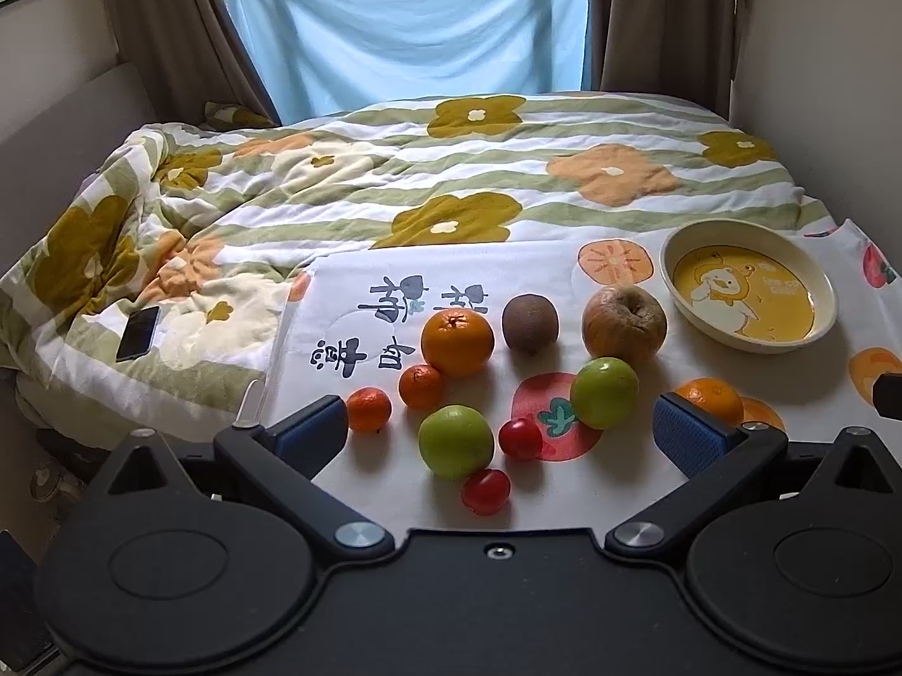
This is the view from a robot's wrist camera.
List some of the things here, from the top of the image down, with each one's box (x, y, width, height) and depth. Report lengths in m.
floral striped duvet: [0, 93, 830, 353]; 0.779 m
yellow white round tray: [660, 219, 177, 135]; 0.452 m
red yellow apple: [582, 285, 85, 79]; 0.352 m
brown kiwi: [502, 294, 57, 61]; 0.395 m
black smartphone: [116, 305, 43, 57]; 0.670 m
orange fruit: [421, 308, 73, 70]; 0.370 m
green fruit: [569, 357, 70, 73]; 0.328 m
orange fruit: [398, 364, 46, 47]; 0.356 m
orange fruit: [675, 377, 70, 50]; 0.311 m
orange fruit: [345, 387, 47, 45]; 0.340 m
orange fruit: [741, 396, 45, 36]; 0.347 m
green fruit: [418, 405, 76, 75]; 0.301 m
red cherry tomato: [498, 418, 45, 43]; 0.323 m
red cherry tomato: [461, 468, 49, 48]; 0.294 m

